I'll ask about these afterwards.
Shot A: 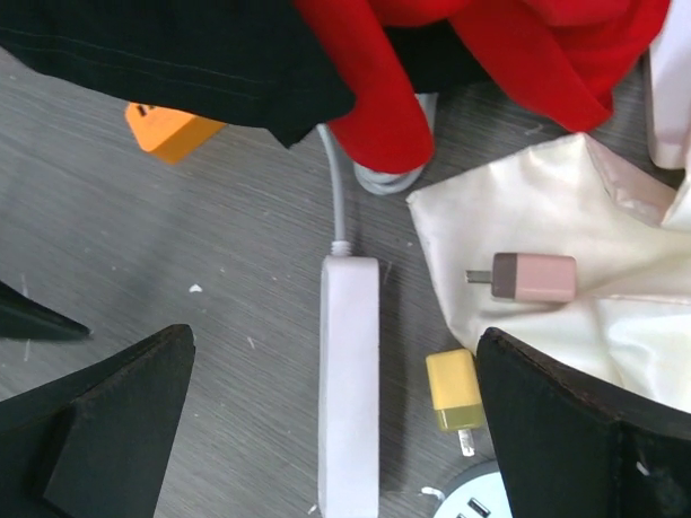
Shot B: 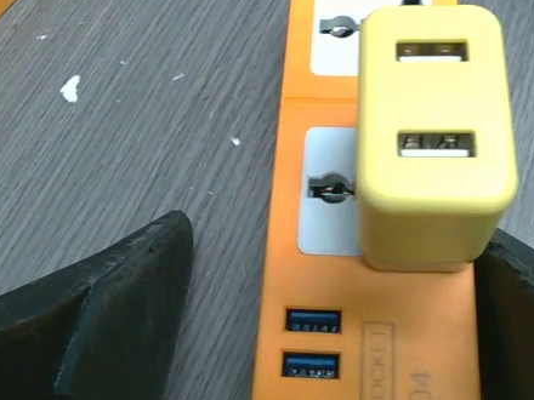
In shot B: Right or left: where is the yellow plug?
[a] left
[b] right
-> b
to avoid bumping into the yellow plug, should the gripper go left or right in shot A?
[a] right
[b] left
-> b
